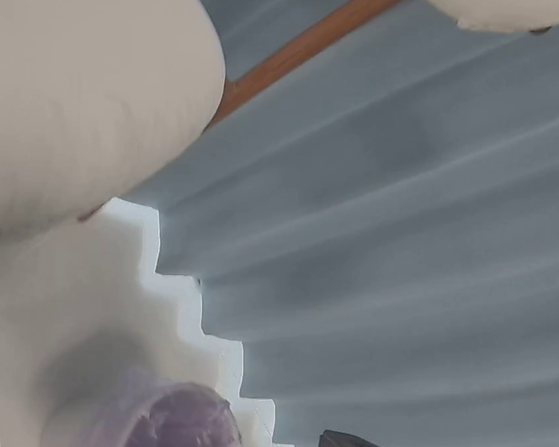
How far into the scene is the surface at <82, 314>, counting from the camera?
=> ~52 cm
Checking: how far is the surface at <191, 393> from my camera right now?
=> ~38 cm
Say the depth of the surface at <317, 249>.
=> ~66 cm
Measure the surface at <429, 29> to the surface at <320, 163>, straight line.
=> ~25 cm
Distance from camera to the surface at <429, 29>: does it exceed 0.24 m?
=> yes
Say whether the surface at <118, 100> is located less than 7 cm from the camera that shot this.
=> no
